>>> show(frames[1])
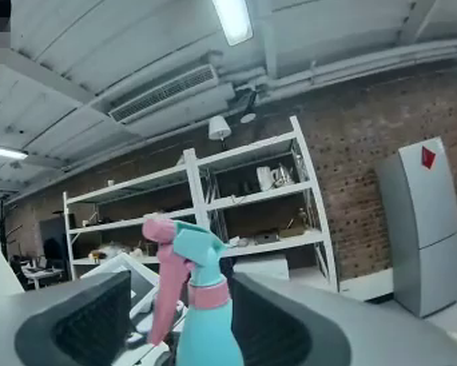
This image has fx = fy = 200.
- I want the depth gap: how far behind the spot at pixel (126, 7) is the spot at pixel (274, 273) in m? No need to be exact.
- Approximately 0.6 metres.
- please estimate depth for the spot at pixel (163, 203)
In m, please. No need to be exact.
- Approximately 2.6 metres.
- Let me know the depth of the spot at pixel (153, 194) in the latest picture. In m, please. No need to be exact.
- Approximately 2.7 metres.
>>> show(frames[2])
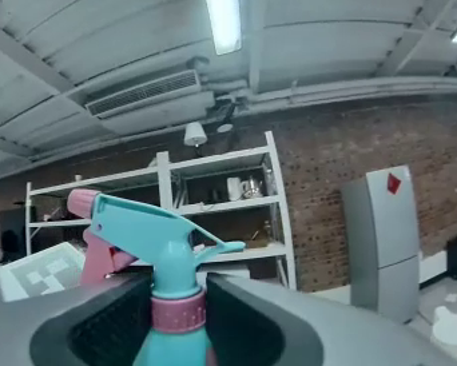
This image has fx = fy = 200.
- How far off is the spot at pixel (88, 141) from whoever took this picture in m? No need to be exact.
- Approximately 2.6 metres.
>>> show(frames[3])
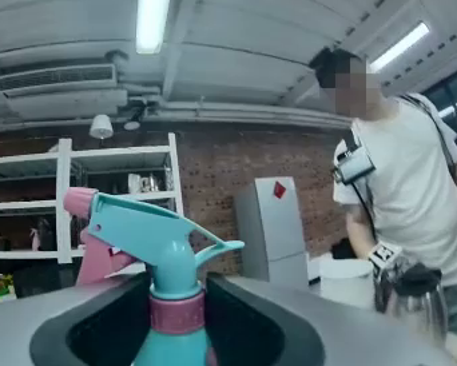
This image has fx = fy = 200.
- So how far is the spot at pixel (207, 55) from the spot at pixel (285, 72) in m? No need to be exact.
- Approximately 1.2 metres.
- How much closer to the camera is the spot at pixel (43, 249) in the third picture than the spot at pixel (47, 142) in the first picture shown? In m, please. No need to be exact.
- 1.2 metres.
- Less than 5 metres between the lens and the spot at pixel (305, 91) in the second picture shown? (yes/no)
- Yes.
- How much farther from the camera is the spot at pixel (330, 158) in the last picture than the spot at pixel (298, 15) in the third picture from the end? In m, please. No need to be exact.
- 2.1 metres.
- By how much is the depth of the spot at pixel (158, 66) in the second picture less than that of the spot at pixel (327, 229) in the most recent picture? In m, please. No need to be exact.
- 1.5 metres.
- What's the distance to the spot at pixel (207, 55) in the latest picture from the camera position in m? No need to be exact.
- Approximately 2.1 metres.
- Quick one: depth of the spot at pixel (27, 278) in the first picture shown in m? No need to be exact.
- Approximately 2.3 metres.
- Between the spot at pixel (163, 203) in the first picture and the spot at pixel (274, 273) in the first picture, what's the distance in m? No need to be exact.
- Approximately 1.7 metres.
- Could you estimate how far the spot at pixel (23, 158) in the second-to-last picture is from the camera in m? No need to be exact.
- Approximately 2.5 metres.
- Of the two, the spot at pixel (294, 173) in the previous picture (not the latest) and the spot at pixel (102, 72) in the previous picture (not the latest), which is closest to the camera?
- The spot at pixel (102, 72) in the previous picture (not the latest).
